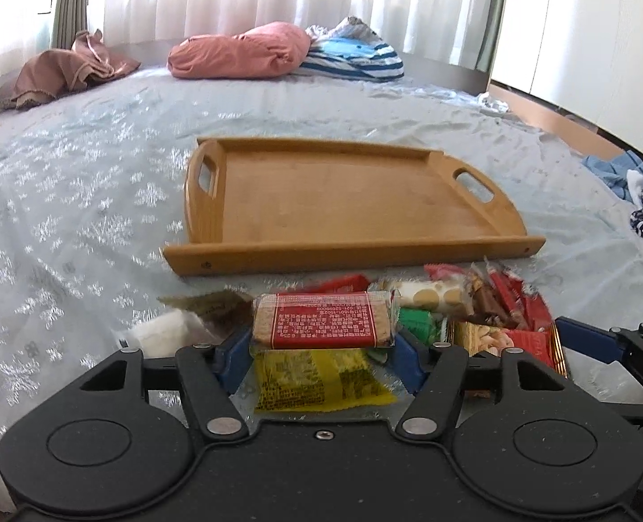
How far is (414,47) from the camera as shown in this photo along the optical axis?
146.0 cm

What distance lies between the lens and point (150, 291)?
21.4 centimetres

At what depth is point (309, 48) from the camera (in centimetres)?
117.0

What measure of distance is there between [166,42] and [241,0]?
427 mm

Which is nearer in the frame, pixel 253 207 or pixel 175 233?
pixel 175 233

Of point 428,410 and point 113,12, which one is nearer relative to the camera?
point 428,410

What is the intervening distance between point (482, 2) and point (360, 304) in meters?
2.069

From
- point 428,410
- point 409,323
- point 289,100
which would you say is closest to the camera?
point 428,410

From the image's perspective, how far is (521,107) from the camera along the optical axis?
123.2 centimetres

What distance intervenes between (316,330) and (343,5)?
69.43 inches

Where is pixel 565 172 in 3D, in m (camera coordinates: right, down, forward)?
(0.606, -0.215, 0.645)

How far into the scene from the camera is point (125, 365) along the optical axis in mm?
82

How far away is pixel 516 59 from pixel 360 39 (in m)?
0.775

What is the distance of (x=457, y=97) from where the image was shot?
122.2cm

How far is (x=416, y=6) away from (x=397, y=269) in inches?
68.54

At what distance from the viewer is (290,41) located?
1.026m

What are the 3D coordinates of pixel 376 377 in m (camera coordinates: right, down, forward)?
(0.032, 0.069, 0.188)

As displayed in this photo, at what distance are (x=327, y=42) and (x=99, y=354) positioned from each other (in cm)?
143.4

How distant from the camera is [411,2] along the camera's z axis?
4.262 feet

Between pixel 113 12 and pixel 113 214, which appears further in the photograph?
pixel 113 12

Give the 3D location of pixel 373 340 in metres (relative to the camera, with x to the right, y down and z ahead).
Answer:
(0.021, 0.033, 0.134)

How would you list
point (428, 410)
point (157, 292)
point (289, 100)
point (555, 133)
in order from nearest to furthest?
point (428, 410) < point (157, 292) < point (289, 100) < point (555, 133)

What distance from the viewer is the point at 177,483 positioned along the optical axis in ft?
0.142
